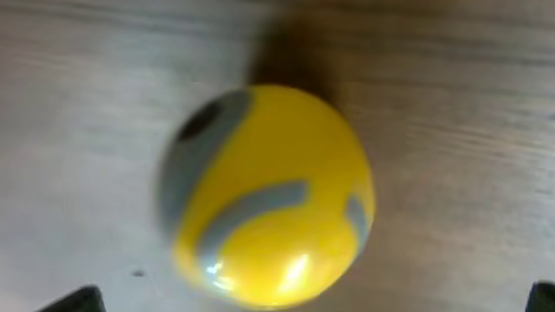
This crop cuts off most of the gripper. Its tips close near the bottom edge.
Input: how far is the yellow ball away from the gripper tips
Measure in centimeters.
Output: 2.8
